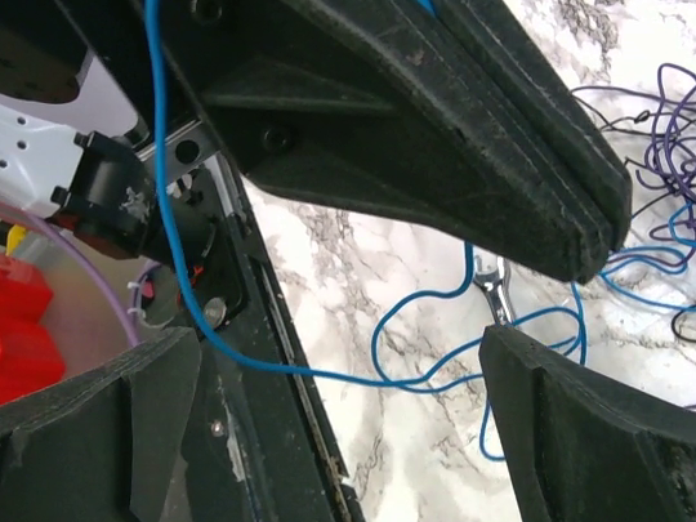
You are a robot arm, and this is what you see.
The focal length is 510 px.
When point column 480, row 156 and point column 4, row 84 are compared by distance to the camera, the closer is point column 480, row 156.
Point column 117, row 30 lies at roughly 10.9 cm from the camera.
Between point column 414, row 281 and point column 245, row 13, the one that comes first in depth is point column 245, row 13.
